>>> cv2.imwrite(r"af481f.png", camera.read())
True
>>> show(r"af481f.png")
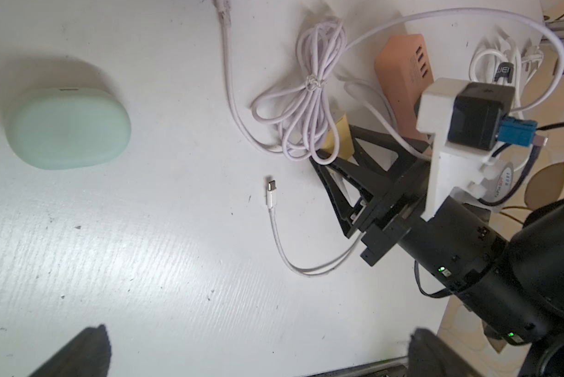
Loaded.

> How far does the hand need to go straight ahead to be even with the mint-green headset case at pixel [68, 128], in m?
0.087 metres.
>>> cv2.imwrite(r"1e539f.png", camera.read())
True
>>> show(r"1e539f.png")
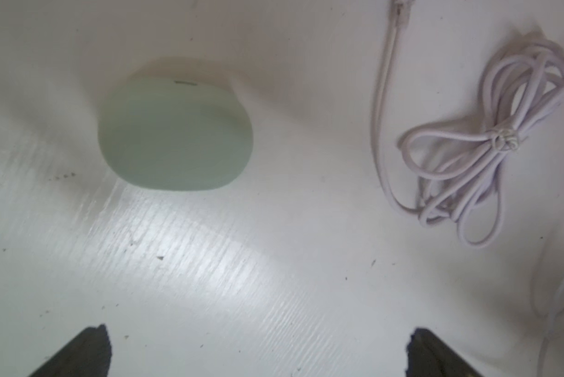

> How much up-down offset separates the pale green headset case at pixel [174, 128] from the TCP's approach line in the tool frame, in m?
0.050 metres up.
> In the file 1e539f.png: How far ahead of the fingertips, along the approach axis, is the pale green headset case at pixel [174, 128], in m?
0.042 metres.
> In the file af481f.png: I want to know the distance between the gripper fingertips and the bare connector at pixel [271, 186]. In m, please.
0.192 metres.
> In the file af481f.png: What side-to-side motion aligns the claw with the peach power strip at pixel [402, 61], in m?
0.149 metres to the right.
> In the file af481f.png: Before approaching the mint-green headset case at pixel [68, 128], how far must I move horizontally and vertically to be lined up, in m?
0.097 metres to the left and 0.034 metres up.
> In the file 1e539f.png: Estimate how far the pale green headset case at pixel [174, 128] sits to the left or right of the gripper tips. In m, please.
0.030 metres to the left.
